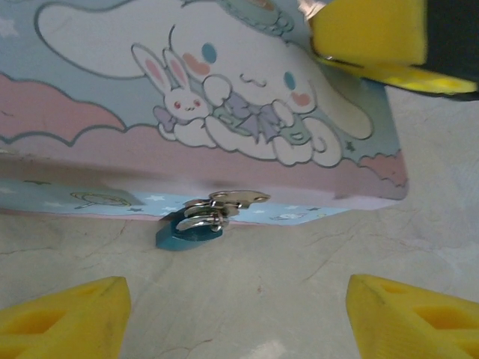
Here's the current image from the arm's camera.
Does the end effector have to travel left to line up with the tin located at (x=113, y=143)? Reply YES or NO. YES
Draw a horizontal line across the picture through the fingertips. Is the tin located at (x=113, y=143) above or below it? above
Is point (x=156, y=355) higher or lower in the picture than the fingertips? lower
